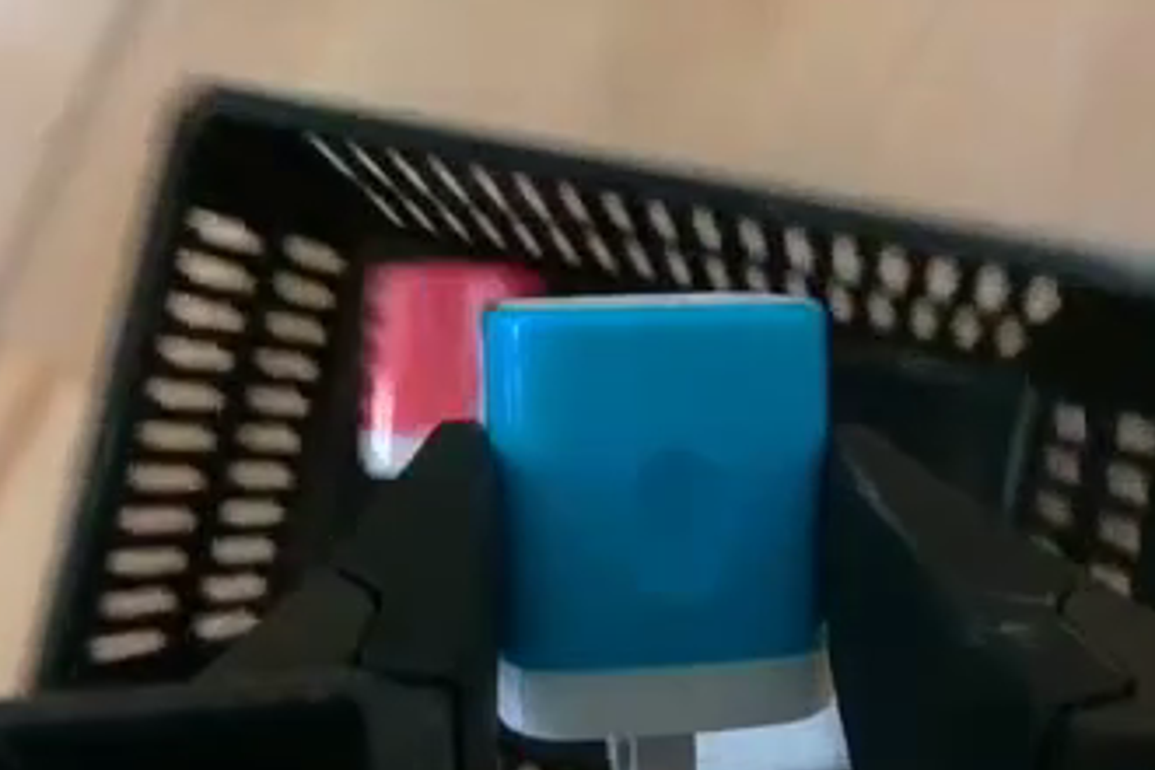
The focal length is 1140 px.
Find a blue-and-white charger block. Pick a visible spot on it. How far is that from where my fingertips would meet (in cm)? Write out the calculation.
Where the fingertips would meet: at (696, 478), depth ≈ 11.0 cm
Blue-and-white charger block: at (656, 393), depth ≈ 9.4 cm
Forward = object depth - fingertip depth = 9.4 - 11.0 = -1.6 cm
Right of the fingertips ≈ -0.5 cm
Down from the fingertips ≈ -1.0 cm
Distance = √(forward² + right² + down²) = √((-1.6)² + (-0.5)² + (-1.0)²) = 2.0 cm
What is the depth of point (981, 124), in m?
0.199
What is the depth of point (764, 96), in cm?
20.7
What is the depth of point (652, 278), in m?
0.199
